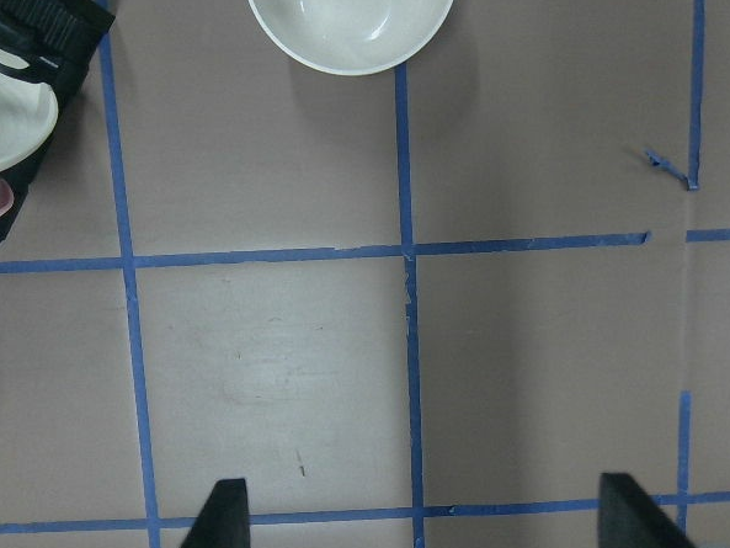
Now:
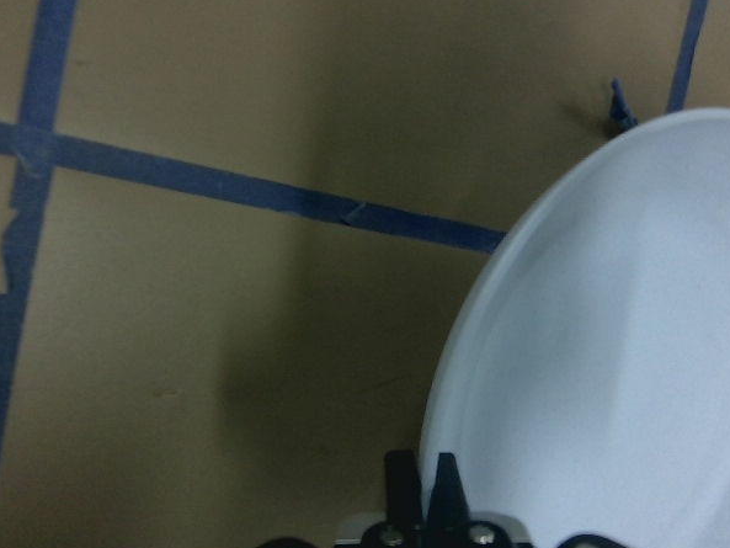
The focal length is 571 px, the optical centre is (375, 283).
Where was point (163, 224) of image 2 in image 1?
[455, 267]
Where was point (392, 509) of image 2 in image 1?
on the gripper
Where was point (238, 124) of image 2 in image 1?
[475, 222]
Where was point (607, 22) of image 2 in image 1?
[640, 120]
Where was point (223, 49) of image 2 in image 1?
[464, 196]
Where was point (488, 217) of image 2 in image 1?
[595, 230]
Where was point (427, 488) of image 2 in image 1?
on the gripper
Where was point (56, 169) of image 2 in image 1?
[417, 256]
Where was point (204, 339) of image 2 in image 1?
[479, 308]
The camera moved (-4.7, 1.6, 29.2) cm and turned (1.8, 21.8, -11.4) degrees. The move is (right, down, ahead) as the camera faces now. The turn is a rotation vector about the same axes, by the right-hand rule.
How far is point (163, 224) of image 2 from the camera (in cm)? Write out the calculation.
Same point in image 1: (455, 267)
Lens distortion: small
Without the rotation = (455, 267) rotated by (-1.8, -21.8, 11.4) degrees = (236, 279)
Disparity in x = 236 − 163 = 73 px
Pixels from centre = 236 − 375 = -139 px
Depth = (focal length × move right − pixels from centre × move ahead) / disparity = (571 × (-4.7) − (-139) × 29.2) / 73 = (-2683.7 − (-4058.8)) / 73 = 1375.1 / 73 = 18.8 cm
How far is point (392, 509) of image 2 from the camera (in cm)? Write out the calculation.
Same point in image 1: it moves with the camera, so can't triangulate
Depth by eye ≈ 12.7 cm
